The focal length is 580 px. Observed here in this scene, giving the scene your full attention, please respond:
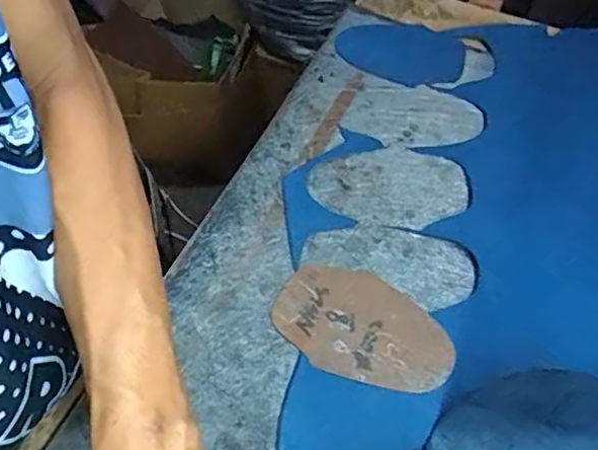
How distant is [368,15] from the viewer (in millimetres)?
670

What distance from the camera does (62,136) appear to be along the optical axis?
31.3 centimetres

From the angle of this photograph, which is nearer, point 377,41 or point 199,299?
point 199,299

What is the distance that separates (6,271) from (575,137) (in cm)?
59.8

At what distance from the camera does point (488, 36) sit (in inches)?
26.23

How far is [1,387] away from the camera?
1.032 feet

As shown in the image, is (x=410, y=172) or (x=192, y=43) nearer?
(x=410, y=172)

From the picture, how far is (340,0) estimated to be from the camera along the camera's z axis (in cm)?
141.6

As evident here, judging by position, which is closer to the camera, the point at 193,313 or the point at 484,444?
the point at 484,444

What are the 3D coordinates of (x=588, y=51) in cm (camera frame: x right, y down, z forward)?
(31.0, -18.6, 62.4)

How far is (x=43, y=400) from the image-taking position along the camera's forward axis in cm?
36.7

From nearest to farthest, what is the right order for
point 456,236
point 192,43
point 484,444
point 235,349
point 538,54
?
point 484,444 < point 235,349 < point 456,236 < point 538,54 < point 192,43

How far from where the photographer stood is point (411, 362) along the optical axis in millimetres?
428

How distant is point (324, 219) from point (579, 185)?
0.326 m

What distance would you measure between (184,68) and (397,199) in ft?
4.484

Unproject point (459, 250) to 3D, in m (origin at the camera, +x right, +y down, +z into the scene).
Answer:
(0.137, 0.022, 0.493)

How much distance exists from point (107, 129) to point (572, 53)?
510mm

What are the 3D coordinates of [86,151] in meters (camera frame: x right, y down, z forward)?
(-0.117, -0.040, 0.318)

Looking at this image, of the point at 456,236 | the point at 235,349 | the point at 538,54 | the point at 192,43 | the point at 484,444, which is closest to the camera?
the point at 484,444

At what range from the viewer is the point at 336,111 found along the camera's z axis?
1.909 feet

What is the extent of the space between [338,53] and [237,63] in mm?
1085

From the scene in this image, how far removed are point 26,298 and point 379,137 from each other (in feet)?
1.170

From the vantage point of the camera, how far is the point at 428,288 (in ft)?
1.558
